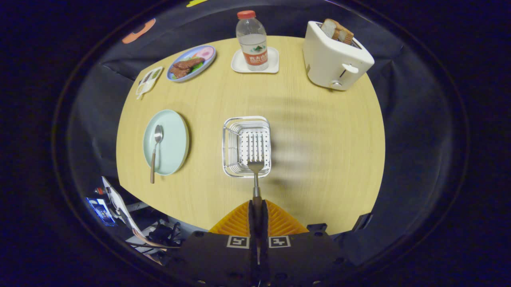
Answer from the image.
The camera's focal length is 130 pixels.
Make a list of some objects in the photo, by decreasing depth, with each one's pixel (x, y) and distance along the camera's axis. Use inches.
- spoon with wooden handle: [158, 132]; 12.2 in
- light green plate: [171, 152]; 12.1 in
- white rectangular tray: [238, 63]; 12.0 in
- cooked meat: [179, 73]; 11.8 in
- cooked meat: [181, 65]; 11.6 in
- silver wire basket: [240, 134]; 10.9 in

